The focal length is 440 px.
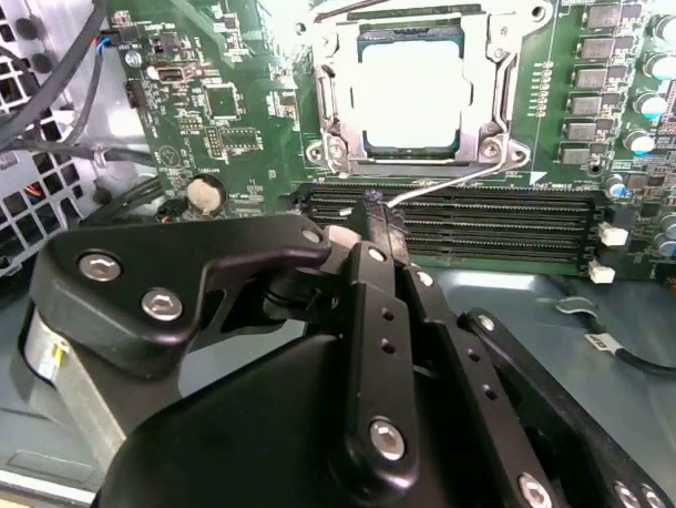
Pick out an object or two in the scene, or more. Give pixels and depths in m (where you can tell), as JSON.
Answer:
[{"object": "coin battery", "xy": [205, 193], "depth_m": 0.241}, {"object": "thin wire socket lever", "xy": [433, 188]}, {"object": "metal-framed socket", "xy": [330, 97], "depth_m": 0.194}, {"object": "cpu", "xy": [412, 91], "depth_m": 0.183}]

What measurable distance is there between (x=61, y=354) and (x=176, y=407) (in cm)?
2.4

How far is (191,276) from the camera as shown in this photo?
8.1 cm

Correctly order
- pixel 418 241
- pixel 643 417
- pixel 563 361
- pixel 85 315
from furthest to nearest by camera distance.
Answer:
pixel 418 241 → pixel 563 361 → pixel 643 417 → pixel 85 315

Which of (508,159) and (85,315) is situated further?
(508,159)

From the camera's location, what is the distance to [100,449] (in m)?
0.066

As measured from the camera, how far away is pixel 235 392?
68mm

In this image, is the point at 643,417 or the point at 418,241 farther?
the point at 418,241

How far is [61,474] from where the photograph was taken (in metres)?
0.149

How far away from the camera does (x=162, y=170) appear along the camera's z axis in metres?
0.247

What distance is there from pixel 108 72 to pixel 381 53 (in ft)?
0.507

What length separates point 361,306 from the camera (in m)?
0.091

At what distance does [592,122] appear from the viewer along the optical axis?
0.572 ft

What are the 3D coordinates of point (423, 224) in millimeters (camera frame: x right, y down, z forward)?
(43, -15, 221)

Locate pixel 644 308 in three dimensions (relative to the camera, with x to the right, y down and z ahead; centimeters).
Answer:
(13.9, 2.5, 19.8)

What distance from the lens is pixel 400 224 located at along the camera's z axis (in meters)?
0.152

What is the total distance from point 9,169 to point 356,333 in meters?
0.237

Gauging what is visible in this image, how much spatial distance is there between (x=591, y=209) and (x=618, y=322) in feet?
0.170
